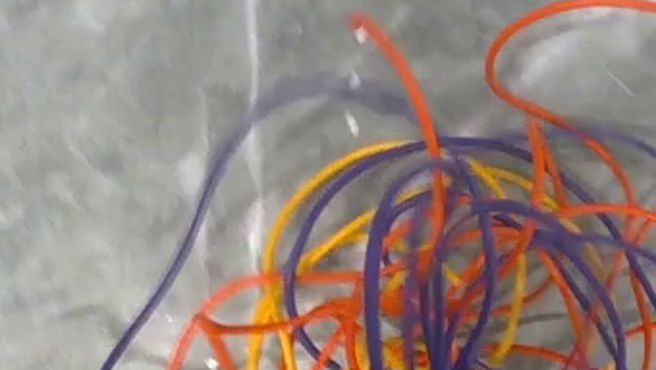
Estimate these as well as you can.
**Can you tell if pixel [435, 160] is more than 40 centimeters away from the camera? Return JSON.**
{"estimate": false}

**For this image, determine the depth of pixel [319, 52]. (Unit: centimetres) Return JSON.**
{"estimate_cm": 18.5}

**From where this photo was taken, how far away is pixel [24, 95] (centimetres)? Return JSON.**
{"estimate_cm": 18.6}

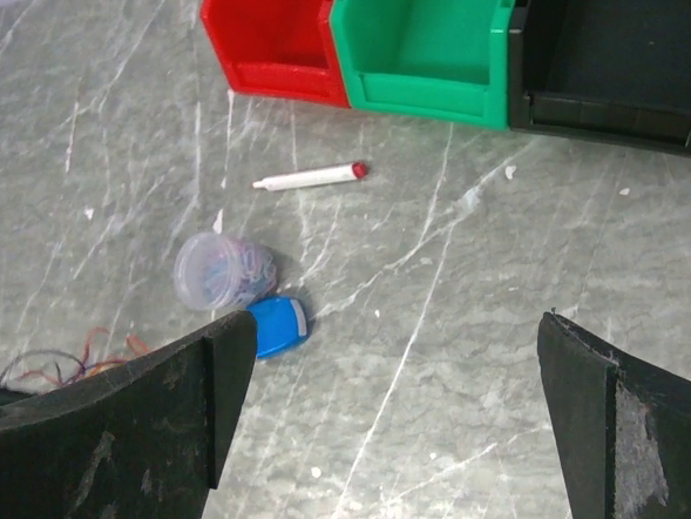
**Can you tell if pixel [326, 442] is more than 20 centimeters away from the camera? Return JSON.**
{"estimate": true}

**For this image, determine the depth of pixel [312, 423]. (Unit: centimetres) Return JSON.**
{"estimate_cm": 40.2}

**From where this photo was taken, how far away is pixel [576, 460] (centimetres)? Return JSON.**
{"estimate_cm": 10.8}

